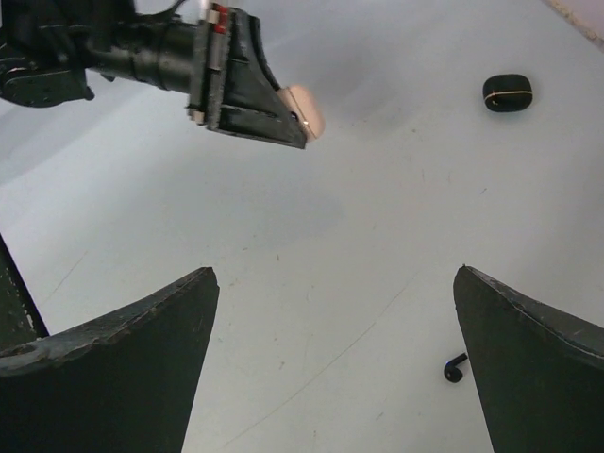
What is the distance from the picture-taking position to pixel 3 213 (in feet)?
1.65

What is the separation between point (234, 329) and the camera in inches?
16.66

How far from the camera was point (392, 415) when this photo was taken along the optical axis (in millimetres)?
376

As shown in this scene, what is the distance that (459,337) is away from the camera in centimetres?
38.8

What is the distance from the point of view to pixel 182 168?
488mm

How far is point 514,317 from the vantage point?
0.10 metres

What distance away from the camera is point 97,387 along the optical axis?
78mm

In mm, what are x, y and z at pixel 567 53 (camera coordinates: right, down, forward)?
(323, -211, 465)

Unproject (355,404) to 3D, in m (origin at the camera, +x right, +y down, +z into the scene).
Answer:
(0.052, 0.171, 0.384)

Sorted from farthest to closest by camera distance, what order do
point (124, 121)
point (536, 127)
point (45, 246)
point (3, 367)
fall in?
point (124, 121)
point (45, 246)
point (536, 127)
point (3, 367)

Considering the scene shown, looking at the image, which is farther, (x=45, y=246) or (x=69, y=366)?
(x=45, y=246)

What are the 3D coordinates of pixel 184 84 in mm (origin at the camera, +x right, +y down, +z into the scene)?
(-100, -122, 359)

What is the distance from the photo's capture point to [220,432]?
0.40 meters

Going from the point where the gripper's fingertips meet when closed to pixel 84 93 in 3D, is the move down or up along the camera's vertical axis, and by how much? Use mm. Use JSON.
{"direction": "up", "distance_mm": 132}

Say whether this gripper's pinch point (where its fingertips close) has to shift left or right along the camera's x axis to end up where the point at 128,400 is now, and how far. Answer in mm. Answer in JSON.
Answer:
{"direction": "left", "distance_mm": 49}

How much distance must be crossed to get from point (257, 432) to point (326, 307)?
13.5 cm

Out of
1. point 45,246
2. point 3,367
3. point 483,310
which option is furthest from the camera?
point 45,246

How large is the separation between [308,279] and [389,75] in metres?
0.27

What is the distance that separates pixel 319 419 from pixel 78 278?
0.30 metres

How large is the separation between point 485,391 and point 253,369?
0.33 metres

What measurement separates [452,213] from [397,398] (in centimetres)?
19.8

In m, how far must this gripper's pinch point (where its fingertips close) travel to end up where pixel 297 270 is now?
0.28

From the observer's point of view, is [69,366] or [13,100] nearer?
[69,366]

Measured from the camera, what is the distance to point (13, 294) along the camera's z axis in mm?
468

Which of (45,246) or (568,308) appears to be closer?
(568,308)

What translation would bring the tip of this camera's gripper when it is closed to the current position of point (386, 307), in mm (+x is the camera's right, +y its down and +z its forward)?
(74, 64, 258)

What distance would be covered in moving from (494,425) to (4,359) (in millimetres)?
114
